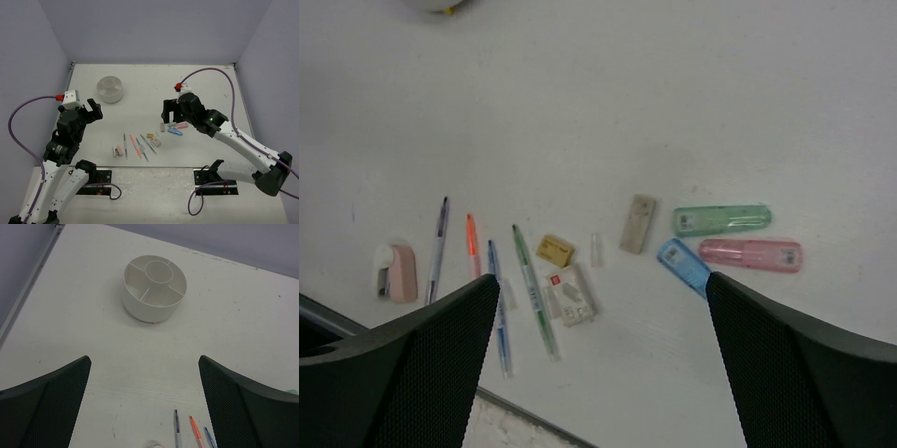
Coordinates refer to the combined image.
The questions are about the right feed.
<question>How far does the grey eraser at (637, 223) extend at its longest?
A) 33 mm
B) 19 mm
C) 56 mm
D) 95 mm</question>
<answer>C</answer>
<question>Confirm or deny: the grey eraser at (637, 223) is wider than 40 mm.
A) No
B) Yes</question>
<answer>A</answer>
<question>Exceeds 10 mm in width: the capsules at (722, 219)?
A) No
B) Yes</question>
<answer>B</answer>
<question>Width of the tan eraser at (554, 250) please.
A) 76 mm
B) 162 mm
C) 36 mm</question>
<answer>C</answer>
